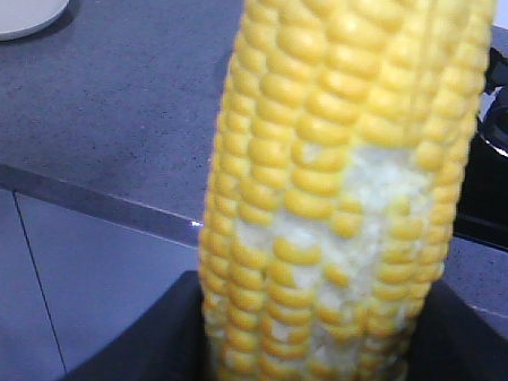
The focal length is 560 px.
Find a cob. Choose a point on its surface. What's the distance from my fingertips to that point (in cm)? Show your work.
Where the fingertips would meet: pixel (315, 310), depth ≈ 12.0 cm
Cob: pixel (346, 123), depth ≈ 8.5 cm
Forward = object depth - fingertip depth = 8.5 - 12.0 = -3.5 cm
Right of the fingertips ≈ 0.5 cm
Down from the fingertips ≈ -3.7 cm
Total distance = √(forward² + right² + down²) = √((-3.5)² + 0.5² + (-3.7)²) = 5.1 cm
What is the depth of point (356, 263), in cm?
9.2
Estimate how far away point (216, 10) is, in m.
0.821
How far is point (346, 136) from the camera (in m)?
0.086
